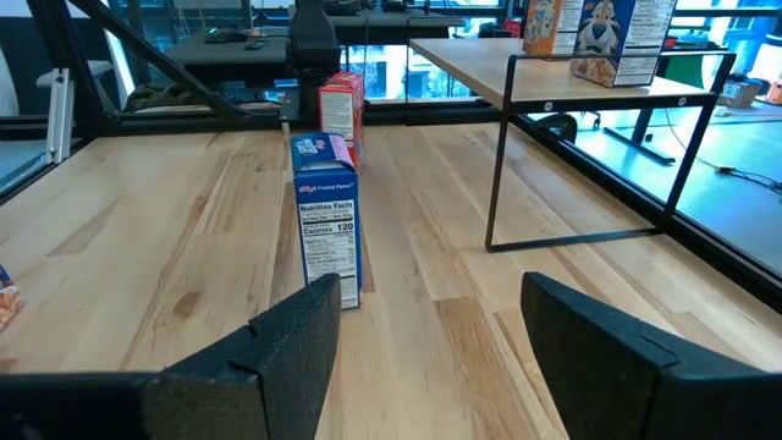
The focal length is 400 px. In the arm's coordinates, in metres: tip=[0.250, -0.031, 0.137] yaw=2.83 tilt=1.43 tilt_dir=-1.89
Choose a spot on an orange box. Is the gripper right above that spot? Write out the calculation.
Orange box: pixel (340, 91)
Where the gripper would land: below the image
Offset right in the image ≈ -0.077 m
Offset up in the image ≈ 0.384 m
Image right, in the arm's axes = (cos(yaw), sin(yaw)) = (cos(2.83), sin(2.83)) = (-0.952, 0.307)
Image up, in the arm's axes = (-sin(yaw), cos(yaw)) = (-0.307, -0.952)
Move = offset right × image right + offset up × image up = -0.077 × (-0.952, 0.307) + 0.384 × (-0.307, -0.952) = (-0.045, -0.389) m
Goal = tip + move = (0.250, -0.031) + (-0.045, -0.389) = (0.205, -0.420) m
Length of the move = √((-0.045)² + (-0.389)²) = 0.392 m
Lined up (within 0.02 m)? 0.392 ≥ 0.02, so no
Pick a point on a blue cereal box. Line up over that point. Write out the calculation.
Blue cereal box: pixel (324, 170)
Where the gripper would land: below the image
Offset right in the image ≈ -0.058 m
Offset up in the image ≈ 0.153 m
Image right, in the arm's axes = (cos(yaw), sin(yaw)) = (cos(2.83), sin(2.83)) = (-0.952, 0.307)
Image up, in the arm's axes = (-sin(yaw), cos(yaw)) = (-0.307, -0.952)
Move = offset right × image right + offset up × image up = -0.058 × (-0.952, 0.307) + 0.153 × (-0.307, -0.952) = (0.008, -0.163) m
Goal = tip + move = (0.250, -0.031) + (0.008, -0.163) = (0.258, -0.194) m
Length of the move = √(0.008² + (-0.163)²) = 0.163 m
Lined up already (within 0.02 m)? 0.163 ≥ 0.02, so no
